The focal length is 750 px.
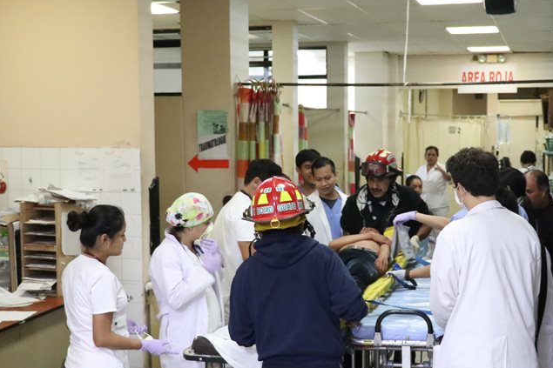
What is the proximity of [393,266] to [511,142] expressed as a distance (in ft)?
25.1

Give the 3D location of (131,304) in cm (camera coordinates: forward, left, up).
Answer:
(534, 100, -84)

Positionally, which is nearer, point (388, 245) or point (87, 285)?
point (87, 285)

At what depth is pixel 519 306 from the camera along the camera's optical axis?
3004mm

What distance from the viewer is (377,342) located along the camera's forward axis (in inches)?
139

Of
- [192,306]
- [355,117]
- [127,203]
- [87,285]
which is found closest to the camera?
[87,285]

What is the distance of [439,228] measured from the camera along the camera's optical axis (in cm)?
463

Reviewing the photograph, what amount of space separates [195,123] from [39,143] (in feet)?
4.87

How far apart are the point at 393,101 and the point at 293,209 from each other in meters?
9.10

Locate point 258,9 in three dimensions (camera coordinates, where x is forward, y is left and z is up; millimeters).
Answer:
(7809, 175, 1783)

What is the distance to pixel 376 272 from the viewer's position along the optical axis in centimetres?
426

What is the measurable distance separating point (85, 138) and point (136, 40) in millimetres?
771

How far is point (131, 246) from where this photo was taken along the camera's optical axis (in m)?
5.27

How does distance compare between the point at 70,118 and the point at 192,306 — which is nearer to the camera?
the point at 192,306

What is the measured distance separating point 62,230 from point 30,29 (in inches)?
57.9

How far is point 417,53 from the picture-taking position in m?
11.6

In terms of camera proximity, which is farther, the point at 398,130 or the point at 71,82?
the point at 398,130

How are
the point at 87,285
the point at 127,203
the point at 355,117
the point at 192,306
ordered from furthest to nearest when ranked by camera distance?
the point at 355,117, the point at 127,203, the point at 192,306, the point at 87,285

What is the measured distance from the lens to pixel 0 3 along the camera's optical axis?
5.57 meters

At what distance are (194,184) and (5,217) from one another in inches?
68.8

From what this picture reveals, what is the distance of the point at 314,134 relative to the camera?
33.4 ft

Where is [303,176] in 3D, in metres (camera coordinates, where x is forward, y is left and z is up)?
(5.21, -0.19, 0.05)

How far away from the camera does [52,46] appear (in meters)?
5.44
